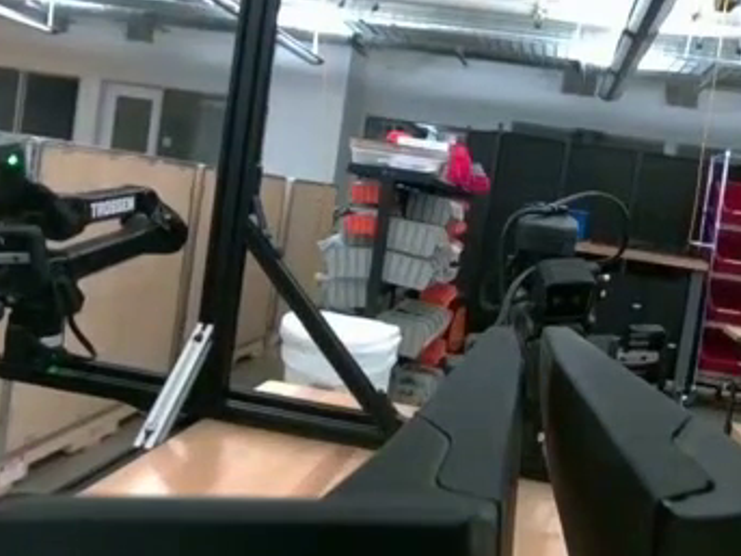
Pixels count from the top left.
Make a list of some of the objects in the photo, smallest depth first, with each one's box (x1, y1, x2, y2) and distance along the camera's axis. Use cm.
white bucket: [279, 312, 402, 392], 233.3 cm
red storage bin: [350, 180, 380, 206], 277.4 cm

